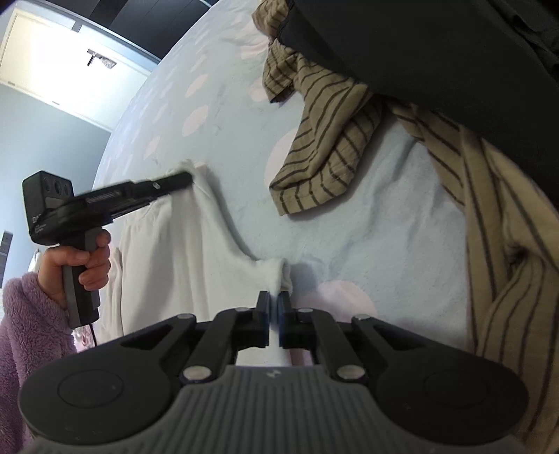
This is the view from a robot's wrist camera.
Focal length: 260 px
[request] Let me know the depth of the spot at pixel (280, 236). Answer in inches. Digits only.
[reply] 8.1
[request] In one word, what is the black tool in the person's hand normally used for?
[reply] Gripping
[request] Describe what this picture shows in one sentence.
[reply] A cream cloth is stretched between two black grippers, one of them held by a person in a pinkish sleeve, with striped tan and black clothing lying on a pale dotted sheet.
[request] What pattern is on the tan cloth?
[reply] Dark stripes
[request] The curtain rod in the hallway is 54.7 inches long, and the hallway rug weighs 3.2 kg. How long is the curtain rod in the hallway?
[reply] 54.7 inches
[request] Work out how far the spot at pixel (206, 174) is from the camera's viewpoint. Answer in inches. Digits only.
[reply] 12.3
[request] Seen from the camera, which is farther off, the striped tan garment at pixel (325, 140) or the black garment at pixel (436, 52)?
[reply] striped tan garment
